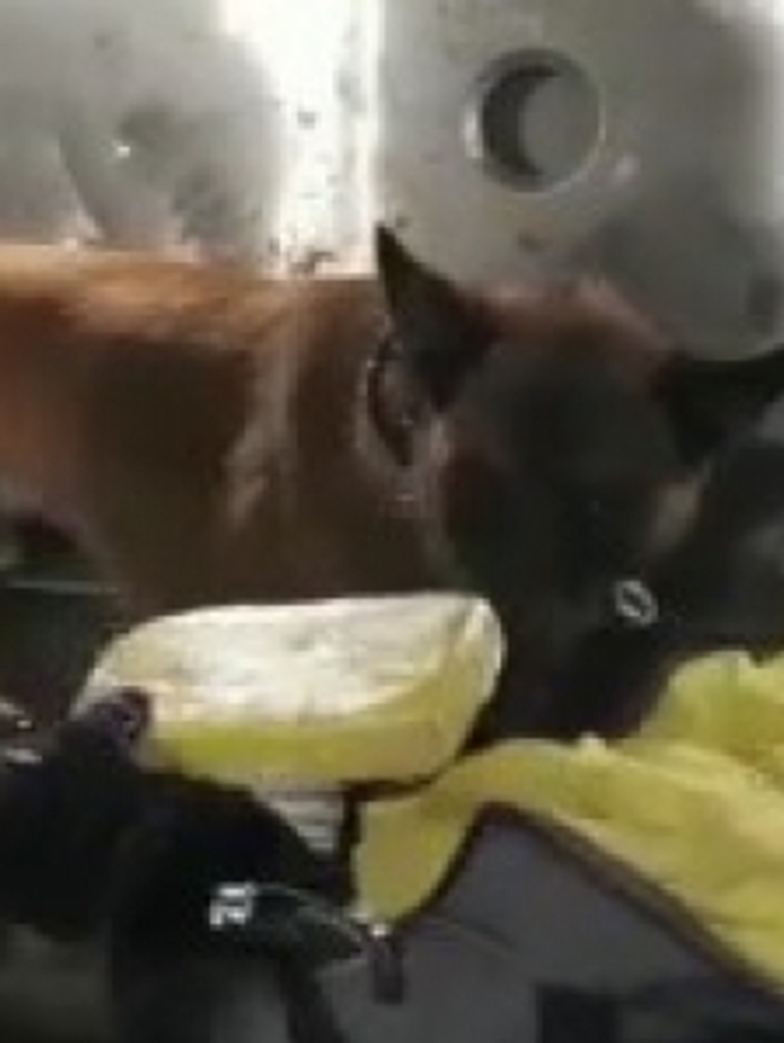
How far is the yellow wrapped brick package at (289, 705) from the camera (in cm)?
145.7
